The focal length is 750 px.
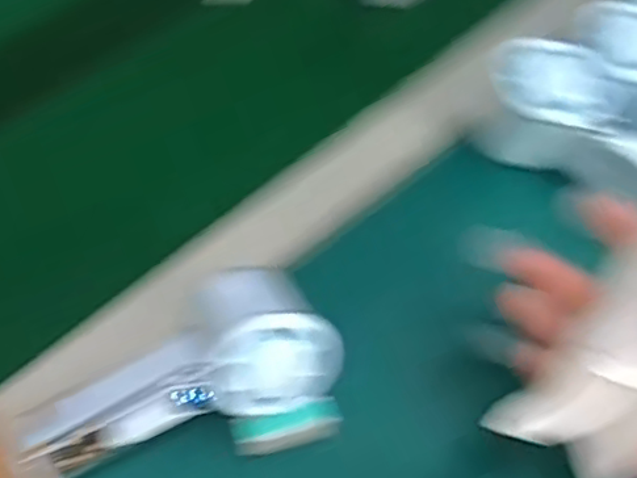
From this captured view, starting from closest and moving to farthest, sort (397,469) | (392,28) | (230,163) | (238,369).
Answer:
(238,369), (397,469), (392,28), (230,163)

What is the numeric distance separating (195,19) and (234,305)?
1.168 feet

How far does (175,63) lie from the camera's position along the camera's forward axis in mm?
653

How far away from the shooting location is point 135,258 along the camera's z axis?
0.662 meters

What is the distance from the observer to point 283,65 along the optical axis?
25.45 inches

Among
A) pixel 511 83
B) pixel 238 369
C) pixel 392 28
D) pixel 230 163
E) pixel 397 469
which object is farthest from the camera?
pixel 230 163

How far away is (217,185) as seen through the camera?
0.672 meters

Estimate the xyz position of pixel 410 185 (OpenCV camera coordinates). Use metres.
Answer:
(0.058, -0.034, 0.491)

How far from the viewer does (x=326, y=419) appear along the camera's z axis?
378mm

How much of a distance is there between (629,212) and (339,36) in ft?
1.035

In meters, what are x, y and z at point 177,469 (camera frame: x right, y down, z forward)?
(-0.075, 0.124, 0.395)

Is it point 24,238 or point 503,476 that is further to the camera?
point 24,238

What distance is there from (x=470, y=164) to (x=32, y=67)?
384 mm

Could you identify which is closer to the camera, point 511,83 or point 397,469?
point 397,469

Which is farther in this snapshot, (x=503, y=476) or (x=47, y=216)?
(x=47, y=216)

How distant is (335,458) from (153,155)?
359 millimetres

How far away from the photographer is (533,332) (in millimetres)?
378

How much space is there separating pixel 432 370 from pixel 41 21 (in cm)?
45.4

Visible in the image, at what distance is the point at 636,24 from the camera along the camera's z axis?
1.520 ft

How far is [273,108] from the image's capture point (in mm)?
656

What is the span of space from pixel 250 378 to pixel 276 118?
0.348 metres

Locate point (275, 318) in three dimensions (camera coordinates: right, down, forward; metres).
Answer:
(-0.020, 0.037, 0.349)

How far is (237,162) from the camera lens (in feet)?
2.194
